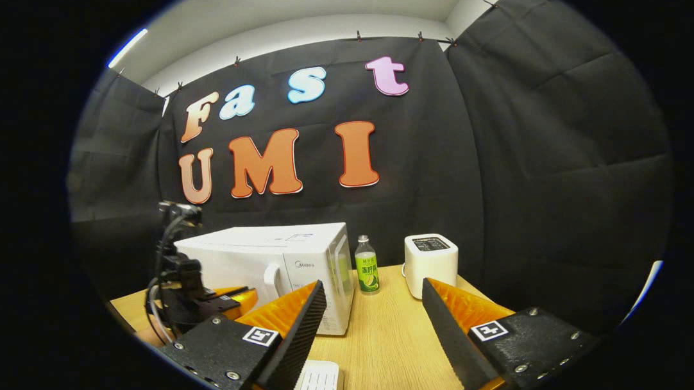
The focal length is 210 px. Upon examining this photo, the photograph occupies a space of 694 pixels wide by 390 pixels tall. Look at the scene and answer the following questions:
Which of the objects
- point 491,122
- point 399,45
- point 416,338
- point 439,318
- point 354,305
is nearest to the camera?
point 439,318

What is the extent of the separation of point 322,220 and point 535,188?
81.5 centimetres

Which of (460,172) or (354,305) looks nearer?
(354,305)

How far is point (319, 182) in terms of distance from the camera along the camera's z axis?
797 mm

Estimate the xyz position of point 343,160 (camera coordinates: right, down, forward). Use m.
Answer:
(-0.015, -0.155, 0.791)

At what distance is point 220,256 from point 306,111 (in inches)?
28.27

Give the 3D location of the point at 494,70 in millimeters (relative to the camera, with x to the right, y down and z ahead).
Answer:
(615, -617, 534)

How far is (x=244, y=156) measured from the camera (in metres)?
0.812

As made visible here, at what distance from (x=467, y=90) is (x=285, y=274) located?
1.068 m

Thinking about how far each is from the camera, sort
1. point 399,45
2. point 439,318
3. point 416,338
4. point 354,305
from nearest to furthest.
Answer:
point 439,318 → point 416,338 → point 354,305 → point 399,45

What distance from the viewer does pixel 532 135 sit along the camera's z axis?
46.0 cm

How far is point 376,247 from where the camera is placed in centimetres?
78.2

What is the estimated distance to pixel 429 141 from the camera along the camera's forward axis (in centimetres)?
75.4

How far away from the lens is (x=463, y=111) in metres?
0.728

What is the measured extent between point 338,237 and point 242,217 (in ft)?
1.908

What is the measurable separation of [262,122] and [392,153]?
1.947 feet

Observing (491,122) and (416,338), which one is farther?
(491,122)

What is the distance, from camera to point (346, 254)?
0.504 m

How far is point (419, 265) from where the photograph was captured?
1.398 ft

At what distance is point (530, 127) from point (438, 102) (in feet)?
1.399

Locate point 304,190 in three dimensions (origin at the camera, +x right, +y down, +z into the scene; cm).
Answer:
(-17.1, -2.1, 80.1)

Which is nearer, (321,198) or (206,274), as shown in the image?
(206,274)

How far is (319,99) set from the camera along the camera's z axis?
797 millimetres
